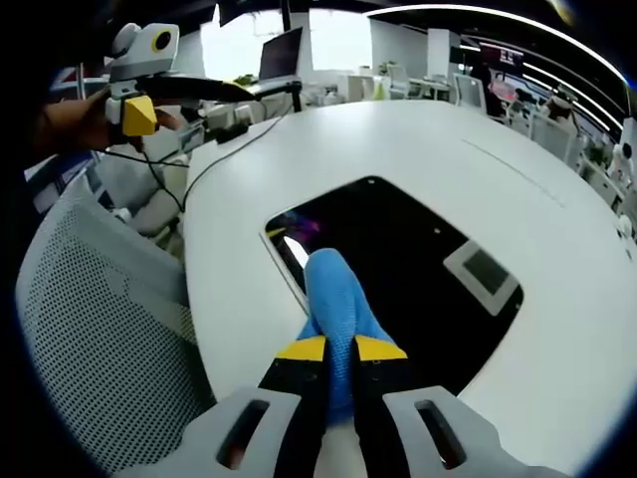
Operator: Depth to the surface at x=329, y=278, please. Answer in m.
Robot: around 0.127m
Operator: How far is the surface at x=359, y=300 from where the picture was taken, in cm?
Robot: around 12.7cm
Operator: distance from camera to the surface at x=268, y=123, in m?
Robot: around 0.527m
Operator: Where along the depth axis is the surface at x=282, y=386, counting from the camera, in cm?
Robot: around 6.2cm
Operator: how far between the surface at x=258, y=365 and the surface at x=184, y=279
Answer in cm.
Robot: around 13.7cm
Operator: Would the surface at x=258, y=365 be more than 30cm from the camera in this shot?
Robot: no
